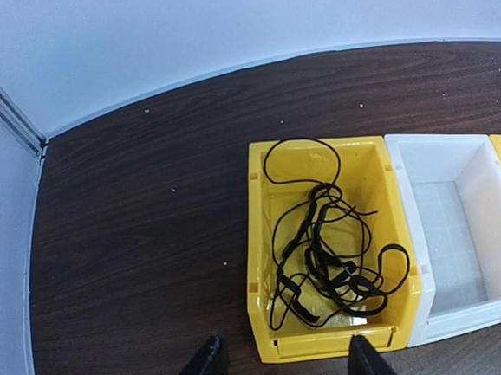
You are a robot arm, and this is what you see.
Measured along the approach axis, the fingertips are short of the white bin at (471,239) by 17.2 cm.
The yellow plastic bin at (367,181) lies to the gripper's right.
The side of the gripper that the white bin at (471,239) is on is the right.
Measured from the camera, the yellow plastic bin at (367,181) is 27.0 cm away.
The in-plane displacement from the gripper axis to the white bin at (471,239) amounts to 20.2 cm right and 6.8 cm down.
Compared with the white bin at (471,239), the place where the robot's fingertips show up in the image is lower.
